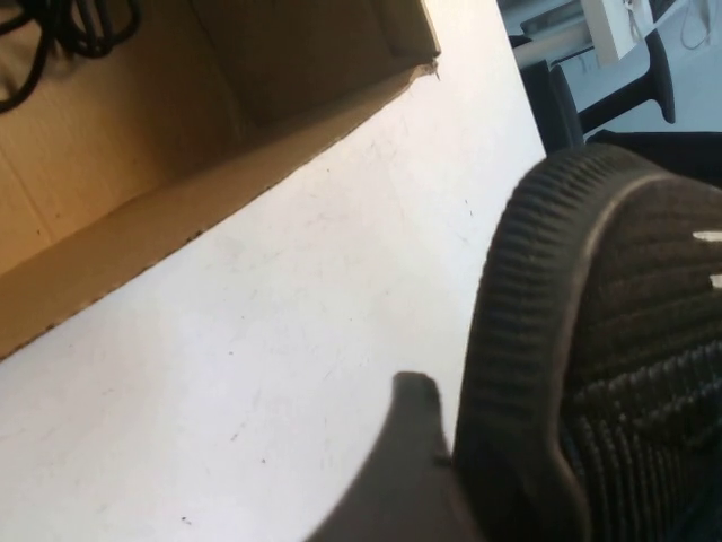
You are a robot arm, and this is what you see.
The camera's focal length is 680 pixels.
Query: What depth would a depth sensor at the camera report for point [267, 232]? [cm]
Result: 39.1 cm
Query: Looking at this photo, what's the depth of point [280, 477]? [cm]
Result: 37.0 cm
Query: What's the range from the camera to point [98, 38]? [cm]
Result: 30.3 cm
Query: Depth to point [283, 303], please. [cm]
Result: 39.3 cm
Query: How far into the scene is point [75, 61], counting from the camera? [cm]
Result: 30.9 cm
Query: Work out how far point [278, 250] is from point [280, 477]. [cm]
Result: 12.7 cm
